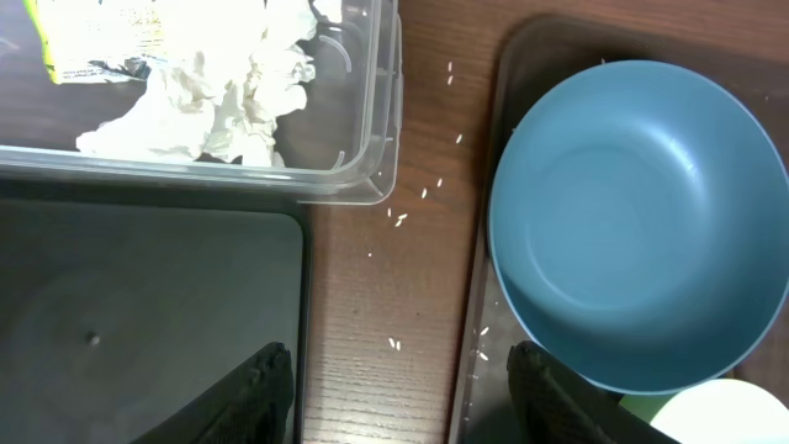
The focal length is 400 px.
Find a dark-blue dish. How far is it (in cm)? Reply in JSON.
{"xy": [635, 222], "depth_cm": 28.8}
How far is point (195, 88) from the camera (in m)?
0.20
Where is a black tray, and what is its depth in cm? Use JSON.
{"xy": [147, 307], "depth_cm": 24.7}
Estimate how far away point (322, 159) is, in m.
0.26
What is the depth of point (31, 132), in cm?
24.3
